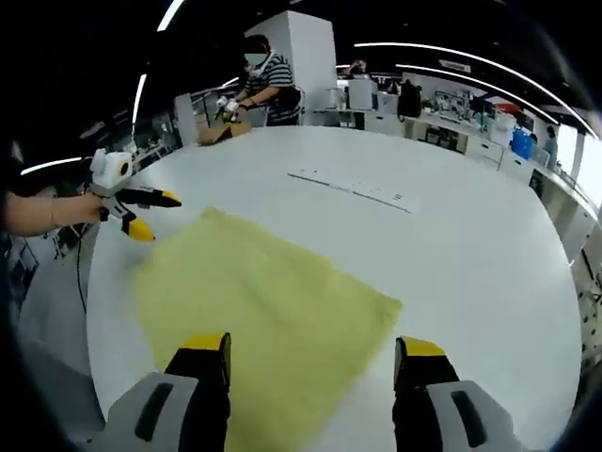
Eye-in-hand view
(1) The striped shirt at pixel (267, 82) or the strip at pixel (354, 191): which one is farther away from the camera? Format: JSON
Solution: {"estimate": "striped shirt"}
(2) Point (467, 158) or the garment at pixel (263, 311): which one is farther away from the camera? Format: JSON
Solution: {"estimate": "point (467, 158)"}
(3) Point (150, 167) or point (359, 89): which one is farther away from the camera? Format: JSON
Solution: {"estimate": "point (359, 89)"}
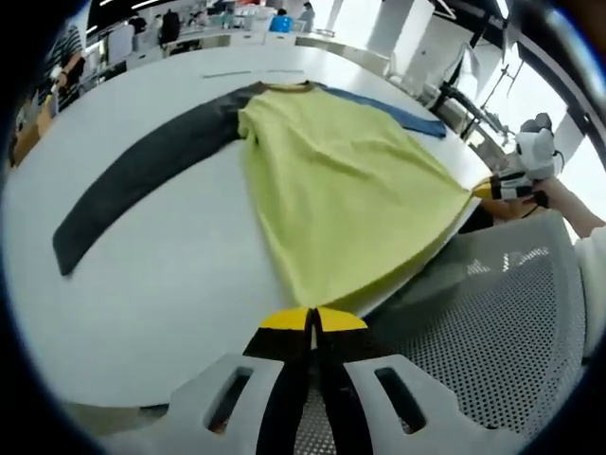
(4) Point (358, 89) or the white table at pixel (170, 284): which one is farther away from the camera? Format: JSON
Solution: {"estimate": "point (358, 89)"}
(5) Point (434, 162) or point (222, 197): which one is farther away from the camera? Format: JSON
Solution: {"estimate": "point (434, 162)"}
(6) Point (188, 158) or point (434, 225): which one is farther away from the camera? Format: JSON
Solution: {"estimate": "point (434, 225)"}
